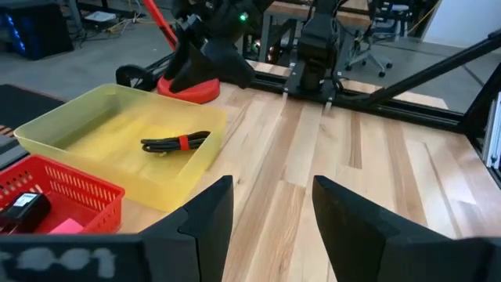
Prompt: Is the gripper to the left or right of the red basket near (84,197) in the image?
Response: Right.

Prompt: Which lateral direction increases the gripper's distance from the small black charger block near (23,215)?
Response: Right.

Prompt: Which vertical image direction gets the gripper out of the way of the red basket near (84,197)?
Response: Up.

